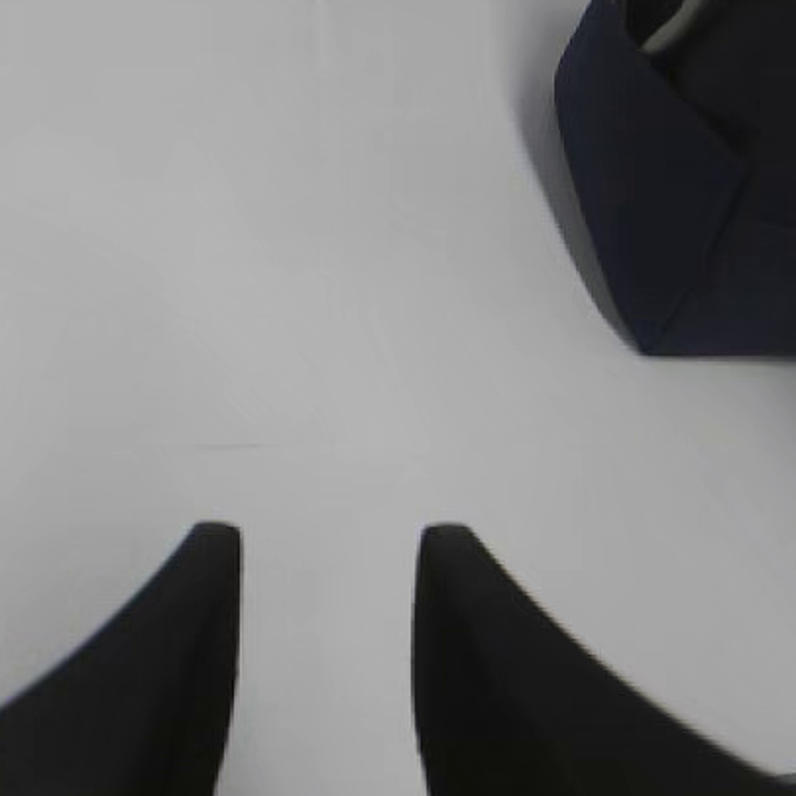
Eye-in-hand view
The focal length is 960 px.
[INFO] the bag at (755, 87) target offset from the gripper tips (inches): 6 to the right, 2 up, 12 forward
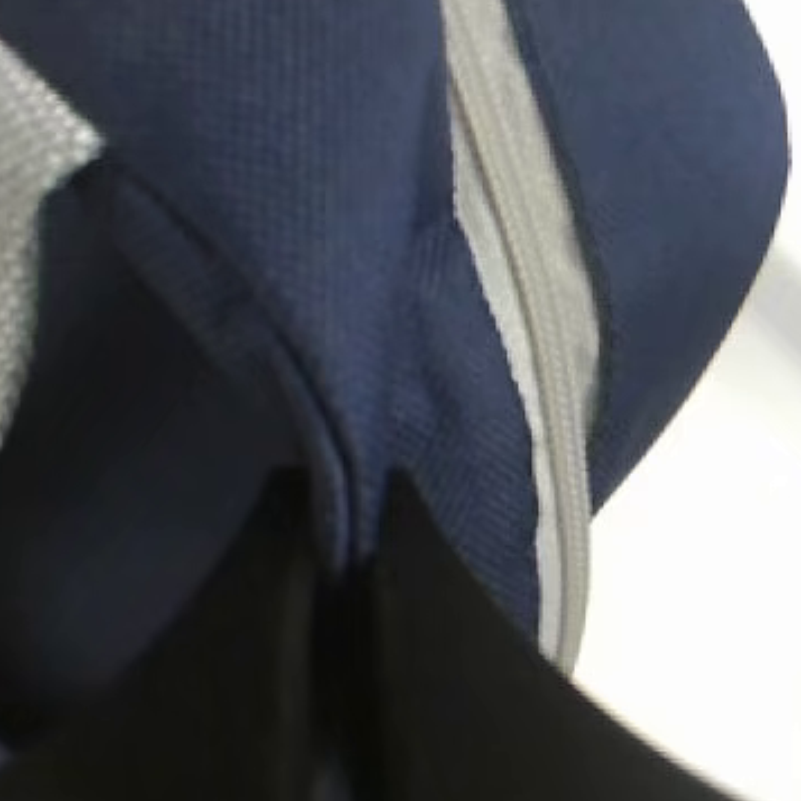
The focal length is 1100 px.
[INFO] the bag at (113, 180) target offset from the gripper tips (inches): 1 to the left, 2 up, 0 forward
